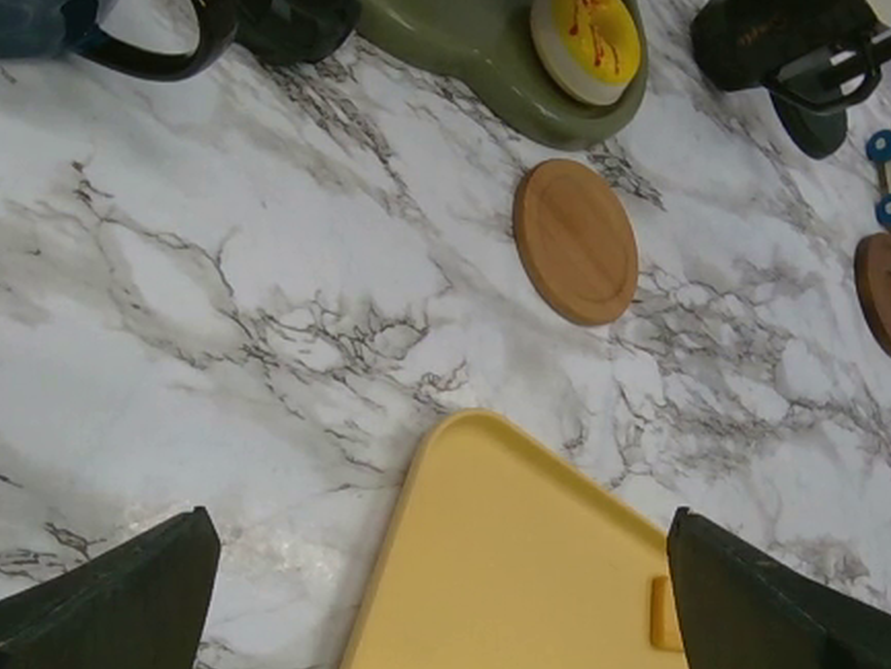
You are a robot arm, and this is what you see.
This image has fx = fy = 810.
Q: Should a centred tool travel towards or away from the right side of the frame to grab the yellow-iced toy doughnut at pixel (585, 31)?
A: Towards
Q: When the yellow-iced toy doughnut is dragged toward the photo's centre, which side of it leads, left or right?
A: Left
